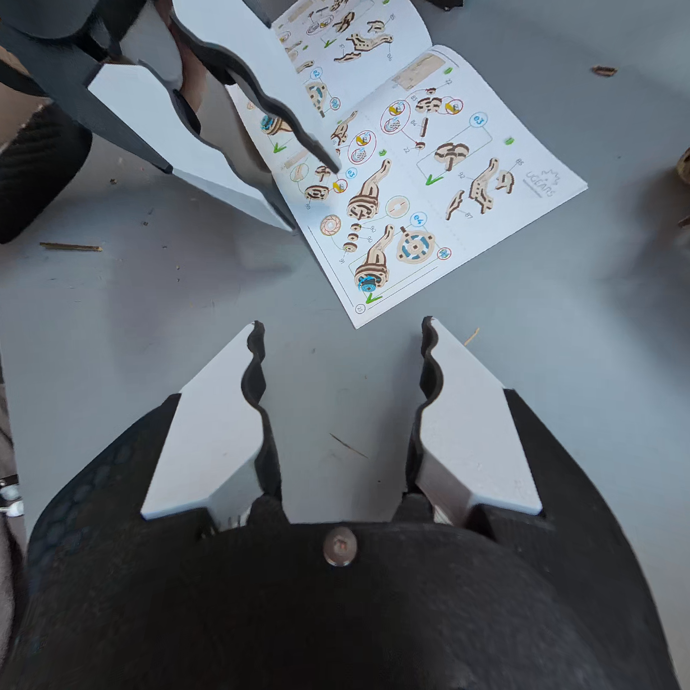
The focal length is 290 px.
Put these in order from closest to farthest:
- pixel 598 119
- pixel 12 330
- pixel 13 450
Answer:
pixel 598 119 < pixel 13 450 < pixel 12 330

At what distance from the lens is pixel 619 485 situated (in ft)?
0.393

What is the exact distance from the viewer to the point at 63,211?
323 mm

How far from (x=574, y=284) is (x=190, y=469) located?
0.576 feet

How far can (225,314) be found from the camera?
0.697 feet

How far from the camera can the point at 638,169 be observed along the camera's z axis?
143 millimetres

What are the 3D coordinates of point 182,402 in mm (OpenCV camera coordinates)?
(-48, 17, 86)

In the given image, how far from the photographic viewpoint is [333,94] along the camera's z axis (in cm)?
20.9

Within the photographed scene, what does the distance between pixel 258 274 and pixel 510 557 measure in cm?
20.5

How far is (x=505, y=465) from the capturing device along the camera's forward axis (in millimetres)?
68

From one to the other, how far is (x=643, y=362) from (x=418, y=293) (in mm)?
104

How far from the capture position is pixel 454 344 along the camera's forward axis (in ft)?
0.365

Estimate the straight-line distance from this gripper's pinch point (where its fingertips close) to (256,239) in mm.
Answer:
114

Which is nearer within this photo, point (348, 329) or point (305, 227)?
point (348, 329)

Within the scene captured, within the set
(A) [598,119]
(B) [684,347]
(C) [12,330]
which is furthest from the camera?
(C) [12,330]

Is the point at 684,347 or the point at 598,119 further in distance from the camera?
the point at 598,119

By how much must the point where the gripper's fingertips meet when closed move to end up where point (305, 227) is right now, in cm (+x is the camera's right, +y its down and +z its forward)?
(-2.6, -6.9, 5.0)

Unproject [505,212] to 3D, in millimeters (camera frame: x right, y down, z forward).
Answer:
(89, -73, 160)

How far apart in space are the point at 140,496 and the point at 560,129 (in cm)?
24.2

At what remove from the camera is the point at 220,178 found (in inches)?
5.81

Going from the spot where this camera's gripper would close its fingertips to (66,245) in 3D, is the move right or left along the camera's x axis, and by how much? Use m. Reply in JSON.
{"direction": "left", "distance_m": 0.285}

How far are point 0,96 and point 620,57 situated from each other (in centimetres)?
63.6

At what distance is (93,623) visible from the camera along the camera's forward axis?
4.5cm

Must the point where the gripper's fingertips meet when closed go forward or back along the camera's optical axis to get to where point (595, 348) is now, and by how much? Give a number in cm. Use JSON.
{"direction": "back", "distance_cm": 2.0}

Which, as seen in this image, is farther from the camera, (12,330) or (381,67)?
(12,330)

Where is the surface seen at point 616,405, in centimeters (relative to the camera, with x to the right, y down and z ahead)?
(11.8, 2.6, 12.6)

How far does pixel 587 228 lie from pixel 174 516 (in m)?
0.200
